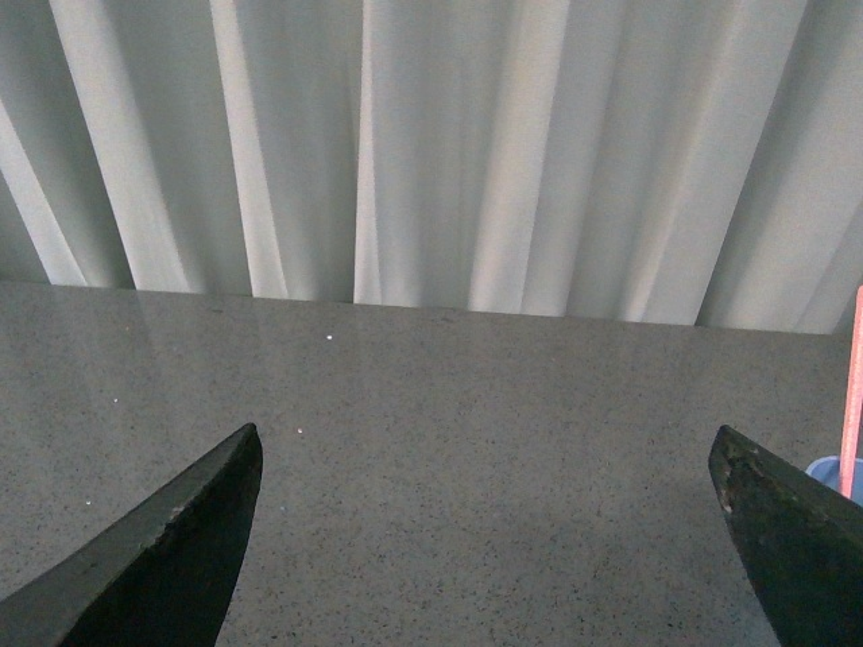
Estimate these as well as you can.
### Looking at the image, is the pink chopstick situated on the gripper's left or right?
Right

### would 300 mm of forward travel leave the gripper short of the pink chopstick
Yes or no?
No

